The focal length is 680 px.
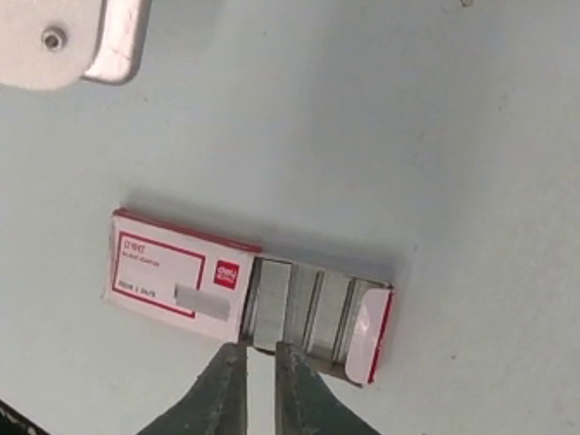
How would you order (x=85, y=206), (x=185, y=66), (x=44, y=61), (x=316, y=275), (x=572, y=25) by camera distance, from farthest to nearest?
(x=85, y=206), (x=185, y=66), (x=316, y=275), (x=572, y=25), (x=44, y=61)

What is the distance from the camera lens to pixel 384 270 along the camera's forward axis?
25.3cm

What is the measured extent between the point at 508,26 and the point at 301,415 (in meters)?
0.179

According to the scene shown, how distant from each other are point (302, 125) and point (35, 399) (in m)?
0.190

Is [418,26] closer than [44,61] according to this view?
No

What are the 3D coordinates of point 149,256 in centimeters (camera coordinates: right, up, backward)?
(-5.9, -1.6, -27.9)

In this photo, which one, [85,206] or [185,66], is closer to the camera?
[185,66]

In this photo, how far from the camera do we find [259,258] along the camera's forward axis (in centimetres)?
26.3

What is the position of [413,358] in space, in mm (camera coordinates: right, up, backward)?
(46, -53, -251)

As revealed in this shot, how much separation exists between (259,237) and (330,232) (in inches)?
1.17

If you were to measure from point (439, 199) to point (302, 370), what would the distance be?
13.8cm

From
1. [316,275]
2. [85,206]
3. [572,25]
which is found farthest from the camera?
[85,206]

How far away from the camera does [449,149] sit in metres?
0.242

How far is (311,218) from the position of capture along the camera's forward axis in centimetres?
26.2

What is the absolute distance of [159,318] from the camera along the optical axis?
27.9 centimetres

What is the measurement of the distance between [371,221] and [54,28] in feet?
0.438

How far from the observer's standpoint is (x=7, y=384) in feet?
1.074

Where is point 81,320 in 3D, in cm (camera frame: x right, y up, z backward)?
(-9.7, -4.8, -30.7)

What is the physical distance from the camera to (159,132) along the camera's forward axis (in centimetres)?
28.5

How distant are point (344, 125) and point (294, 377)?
0.153 m

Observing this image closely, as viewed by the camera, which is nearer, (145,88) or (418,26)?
(418,26)

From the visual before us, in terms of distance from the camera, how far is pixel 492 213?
0.238 m

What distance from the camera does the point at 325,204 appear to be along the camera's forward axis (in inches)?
10.24
